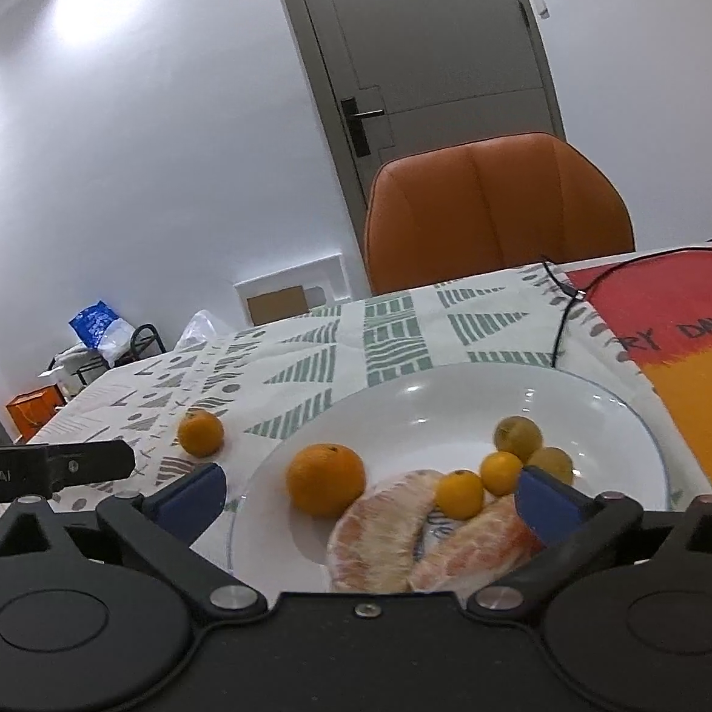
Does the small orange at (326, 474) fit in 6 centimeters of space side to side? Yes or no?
Yes.
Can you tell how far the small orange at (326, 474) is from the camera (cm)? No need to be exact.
23
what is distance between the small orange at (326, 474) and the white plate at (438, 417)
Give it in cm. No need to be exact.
8
